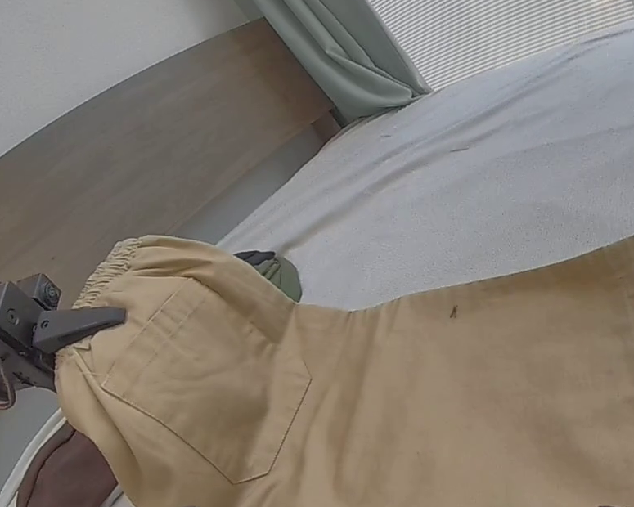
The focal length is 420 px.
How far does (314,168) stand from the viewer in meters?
1.123

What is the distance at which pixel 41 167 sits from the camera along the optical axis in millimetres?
902

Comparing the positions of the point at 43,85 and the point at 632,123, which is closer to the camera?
the point at 632,123

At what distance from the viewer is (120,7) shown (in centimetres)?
110.4

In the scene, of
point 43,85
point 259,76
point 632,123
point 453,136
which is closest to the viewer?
point 632,123

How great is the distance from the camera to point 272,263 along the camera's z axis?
0.580 metres

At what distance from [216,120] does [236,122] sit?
6.1cm

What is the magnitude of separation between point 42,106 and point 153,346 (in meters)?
0.968

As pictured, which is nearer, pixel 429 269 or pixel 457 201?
pixel 429 269

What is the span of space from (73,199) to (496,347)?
3.235ft

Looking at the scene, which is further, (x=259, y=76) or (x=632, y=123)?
(x=259, y=76)

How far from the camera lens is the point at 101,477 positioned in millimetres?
403

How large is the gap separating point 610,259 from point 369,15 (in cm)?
117.9

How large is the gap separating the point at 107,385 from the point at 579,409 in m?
0.275

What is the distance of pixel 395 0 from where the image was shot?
118.0 cm

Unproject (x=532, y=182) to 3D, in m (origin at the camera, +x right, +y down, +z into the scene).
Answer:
(0.214, -0.076, 0.392)

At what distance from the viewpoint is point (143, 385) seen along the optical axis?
264 mm

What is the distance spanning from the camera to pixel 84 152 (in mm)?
967

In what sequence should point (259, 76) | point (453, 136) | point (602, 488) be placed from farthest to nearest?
1. point (259, 76)
2. point (453, 136)
3. point (602, 488)

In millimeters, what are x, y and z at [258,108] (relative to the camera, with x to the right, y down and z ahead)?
(-184, -438, 1279)

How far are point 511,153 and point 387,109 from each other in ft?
2.731

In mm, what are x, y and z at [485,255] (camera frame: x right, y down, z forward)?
(140, 0, 338)

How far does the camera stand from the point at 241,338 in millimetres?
334
